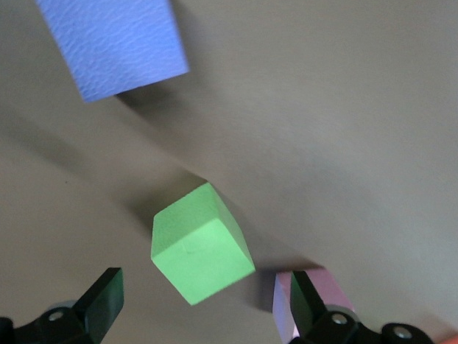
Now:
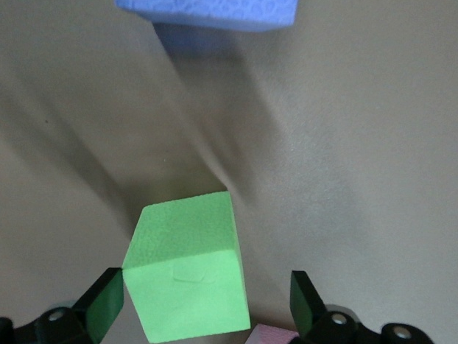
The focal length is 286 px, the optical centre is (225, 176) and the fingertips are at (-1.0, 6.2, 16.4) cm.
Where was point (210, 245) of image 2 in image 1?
[203, 221]
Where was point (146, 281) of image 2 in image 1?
[170, 260]
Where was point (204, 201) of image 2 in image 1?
[193, 195]
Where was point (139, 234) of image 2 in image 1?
[156, 233]
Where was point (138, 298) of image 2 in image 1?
[169, 274]
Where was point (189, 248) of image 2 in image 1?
[190, 229]
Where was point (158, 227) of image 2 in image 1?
[167, 224]
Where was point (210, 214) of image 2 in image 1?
[198, 202]
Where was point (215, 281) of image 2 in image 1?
[215, 244]
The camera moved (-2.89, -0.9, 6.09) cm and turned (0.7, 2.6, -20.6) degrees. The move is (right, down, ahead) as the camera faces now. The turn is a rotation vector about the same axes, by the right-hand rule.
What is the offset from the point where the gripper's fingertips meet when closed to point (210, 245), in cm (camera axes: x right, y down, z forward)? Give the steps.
Match in image 1: (203, 221)
Lens distortion: small
Corrected for the turn = (203, 221) rotated by (-0.7, -2.6, 20.6) degrees = (175, 212)
Parallax in x = 175 - 210 = -35 px
Pixels from centre = 175 - 225 = -50 px
Depth = (focal length * move right - pixels from centre * move ahead) / parallax = (286 * (-2.89) - (-50) * 6.09) / (-35) = (-826.54 - (-304.5)) / (-35) = -522.04 / (-35) = 14.9 cm
Right of the camera = (x - centre x) * depth / focal length = (210 - 225) * 14.9 / 286 = -0.8 cm
Down from the camera = (y - centre y) * depth / focal length = (245 - 176) * 14.9 / 286 = 3.6 cm
From the fingertips = (right, down, depth) - fingertips = (-0.8, 3.6, 14.9) - (-1.0, 6.2, 16.4) = (0.2, -2.6, -1.5) cm
Between the fingers? no
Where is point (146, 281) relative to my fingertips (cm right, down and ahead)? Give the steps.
Match in image 1: (170, 260)
Lens distortion: small
Corrected for the turn = (170, 260) rotated by (-0.7, -2.6, 20.6) degrees = (129, 237)
Parallax in y = 237 - 281 = -44 px
Pixels from centre = 237 - 176 = 61 px
Depth = (focal length * move down - pixels from centre * move ahead) / parallax = (286 * (-0.9) - 61 * 6.09) / (-44) = (-257.4 - 371.49) / (-44) = -628.89 / (-44) = 14.3 cm
Right of the camera = (x - centre x) * depth / focal length = (146 - 225) * 14.3 / 286 = -4.0 cm
Down from the camera = (y - centre y) * depth / focal length = (281 - 176) * 14.3 / 286 = 5.2 cm
From the fingertips = (right, down, depth) - fingertips = (-4.0, 5.2, 14.3) - (-1.0, 6.2, 16.4) = (-3.0, -1.0, -2.1) cm
Between the fingers? maybe
